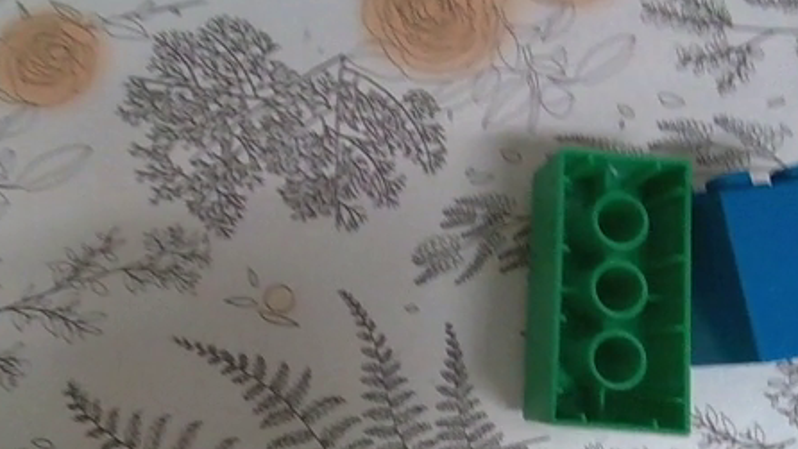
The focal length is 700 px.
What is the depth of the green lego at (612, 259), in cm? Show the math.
Real span ≈ 6.4 cm
Endpoints: (606, 427), (617, 152)
Span in the image = sqrt((617 - 606)^2 + (427 - 152)^2) = 275 px
Distance = focal length * real span / span in the image = 700 * 6.4 / 275 = 16.3 cm
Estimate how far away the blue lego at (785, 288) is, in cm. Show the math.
Real span ≈ 4.2 cm
Endpoints: (777, 172), (790, 358)
Span in the image = sqrt((790 - 777)^2 + (358 - 172)^2) = 186 px
Distance = focal length * real span / span in the image = 700 * 4.2 / 186 = 15.8 cm
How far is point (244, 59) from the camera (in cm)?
18.8
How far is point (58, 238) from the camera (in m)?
0.179
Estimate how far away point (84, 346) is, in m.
0.174
